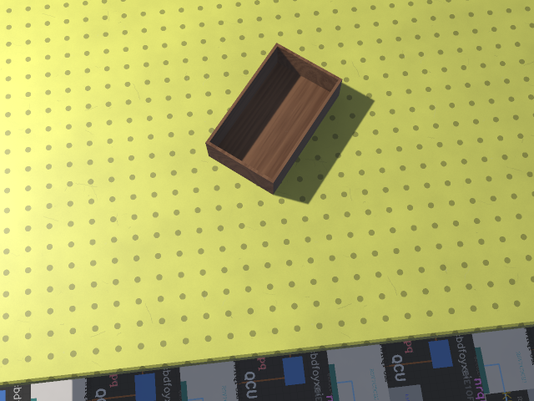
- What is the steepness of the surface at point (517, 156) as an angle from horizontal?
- 0°
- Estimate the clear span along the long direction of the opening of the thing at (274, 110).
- 10 centimeters
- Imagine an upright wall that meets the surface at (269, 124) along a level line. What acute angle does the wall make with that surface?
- 90°
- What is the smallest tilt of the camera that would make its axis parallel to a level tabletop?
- 73°
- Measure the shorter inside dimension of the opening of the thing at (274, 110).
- 6 centimeters
